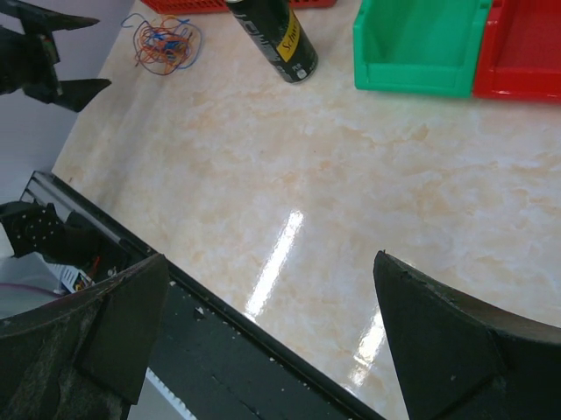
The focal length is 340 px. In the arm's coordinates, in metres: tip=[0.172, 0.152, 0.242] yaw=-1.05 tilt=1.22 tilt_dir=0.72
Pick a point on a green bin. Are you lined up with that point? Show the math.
Green bin: at (415, 45)
Spot straight below the gripper: (382, 293)
Offset right in the image ~ 0.063 m
Offset up in the image ~ 0.276 m
Image right, in the arm's axes = (cos(yaw), sin(yaw)) = (cos(-1.05), sin(-1.05)) = (0.498, -0.867)
Image up, in the arm's axes = (-sin(yaw), cos(yaw)) = (0.867, 0.498)
Move = offset right * image right + offset up * image up = 0.063 * (0.498, -0.867) + 0.276 * (0.867, 0.498) = (0.271, 0.083) m
New position = tip + move = (0.172, 0.152) + (0.271, 0.083) = (0.443, 0.235) m
Length of the move = sqrt(0.271**2 + 0.083**2) = 0.283 m
Lined up (within 0.02 m)? 0.283 >= 0.02, so no
